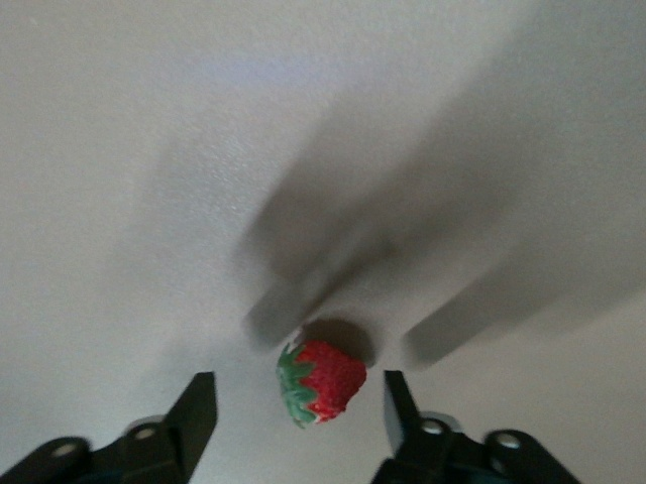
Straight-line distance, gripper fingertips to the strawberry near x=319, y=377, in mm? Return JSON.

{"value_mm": 14}

